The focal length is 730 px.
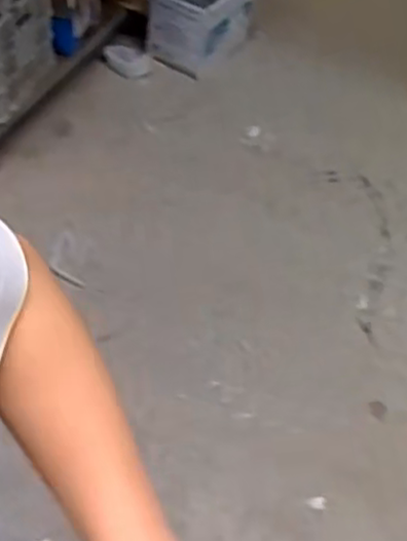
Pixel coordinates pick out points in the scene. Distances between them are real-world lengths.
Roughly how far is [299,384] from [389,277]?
0.41 metres

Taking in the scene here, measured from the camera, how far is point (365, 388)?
1.75m

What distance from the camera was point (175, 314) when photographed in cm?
175.8

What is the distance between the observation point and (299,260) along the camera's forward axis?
77.43 inches

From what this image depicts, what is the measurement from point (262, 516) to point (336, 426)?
286 millimetres

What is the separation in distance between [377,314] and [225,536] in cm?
69.8

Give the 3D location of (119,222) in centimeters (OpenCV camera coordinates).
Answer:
(-21.1, -12.1, 182.6)

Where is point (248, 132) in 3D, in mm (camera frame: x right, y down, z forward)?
(134, -418, 2240)

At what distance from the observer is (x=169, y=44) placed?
7.826ft

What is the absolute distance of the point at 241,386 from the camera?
168.2cm

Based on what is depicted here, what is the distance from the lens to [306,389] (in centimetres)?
170.5

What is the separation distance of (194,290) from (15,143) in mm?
724

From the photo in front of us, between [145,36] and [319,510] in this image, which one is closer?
[319,510]

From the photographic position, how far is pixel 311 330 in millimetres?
1792

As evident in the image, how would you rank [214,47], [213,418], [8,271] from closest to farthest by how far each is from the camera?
[8,271], [213,418], [214,47]

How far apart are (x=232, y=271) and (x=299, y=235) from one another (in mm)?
253

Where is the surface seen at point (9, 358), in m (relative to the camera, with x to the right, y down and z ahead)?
(-0.102, 0.046, 0.379)

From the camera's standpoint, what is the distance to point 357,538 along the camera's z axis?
4.847 feet

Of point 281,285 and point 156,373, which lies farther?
point 281,285

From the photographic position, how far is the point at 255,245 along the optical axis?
6.559 ft

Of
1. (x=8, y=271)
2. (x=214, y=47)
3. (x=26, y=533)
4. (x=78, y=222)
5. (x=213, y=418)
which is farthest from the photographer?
(x=214, y=47)

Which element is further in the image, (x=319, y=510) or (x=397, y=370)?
(x=397, y=370)

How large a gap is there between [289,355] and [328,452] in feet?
0.81
